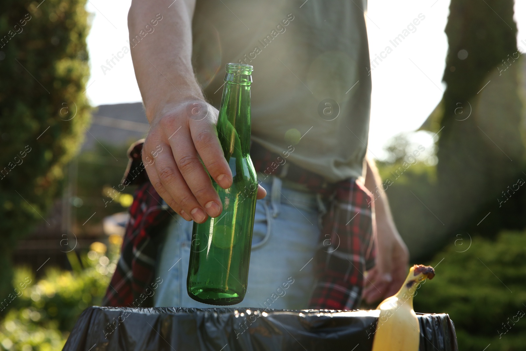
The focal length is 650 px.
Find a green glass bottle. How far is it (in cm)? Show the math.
Location: (236, 200)
Opposite edges: (215, 303), (245, 65)
Size in the image = √((245 − 215)² + (303 − 65)²) = 240 px
Real size ≈ 26.1 cm
Distance = focal length × real size ÷ size in the image = 650 × 26.1 ÷ 240 = 70.7 cm
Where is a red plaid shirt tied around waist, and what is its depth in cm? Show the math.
Location: (330, 254)
Opposite edges: (123, 239), (374, 233)
Size in the image = √((374 − 123)² + (239 − 233)²) = 251 px
Real size ≈ 32.8 cm
Distance = focal length × real size ÷ size in the image = 650 × 32.8 ÷ 251 = 84.9 cm
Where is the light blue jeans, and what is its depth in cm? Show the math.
Location: (267, 253)
Opposite edges: (154, 296), (319, 230)
Size in the image = √((319 − 154)² + (296 − 230)²) = 178 px
Real size ≈ 22.4 cm
Distance = focal length × real size ÷ size in the image = 650 × 22.4 ÷ 178 = 81.8 cm
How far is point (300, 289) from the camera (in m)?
0.84
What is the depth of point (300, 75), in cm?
86.3
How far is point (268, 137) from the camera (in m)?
0.84
